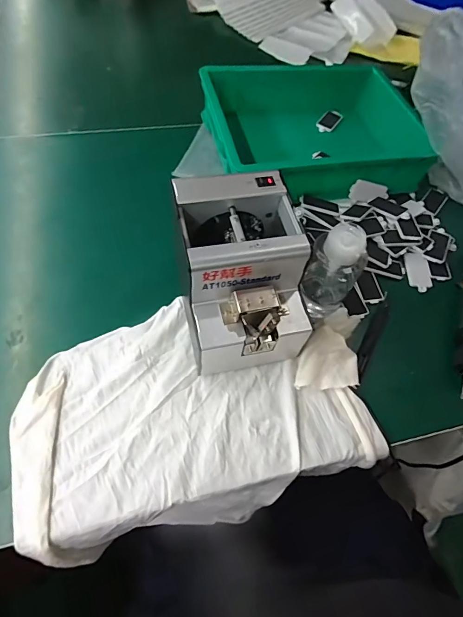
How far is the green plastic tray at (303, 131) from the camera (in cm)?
62.3
